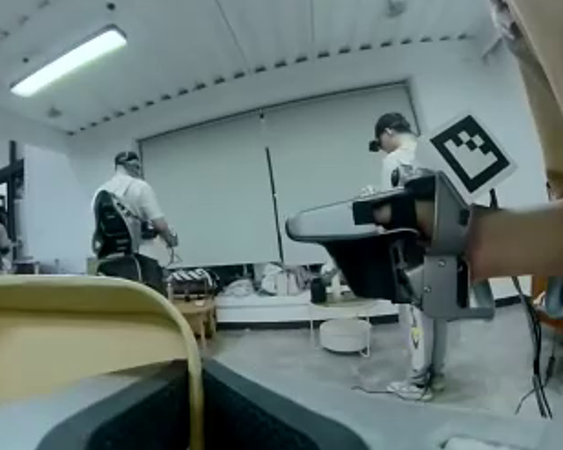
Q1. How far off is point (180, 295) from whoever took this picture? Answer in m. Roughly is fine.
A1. Roughly 2.8 m

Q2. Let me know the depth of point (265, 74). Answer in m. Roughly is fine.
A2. Roughly 3.0 m

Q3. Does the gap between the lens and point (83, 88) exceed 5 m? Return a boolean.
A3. False

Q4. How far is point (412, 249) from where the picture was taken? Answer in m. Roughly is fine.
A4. Roughly 0.2 m

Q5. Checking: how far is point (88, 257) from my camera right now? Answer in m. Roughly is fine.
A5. Roughly 3.2 m

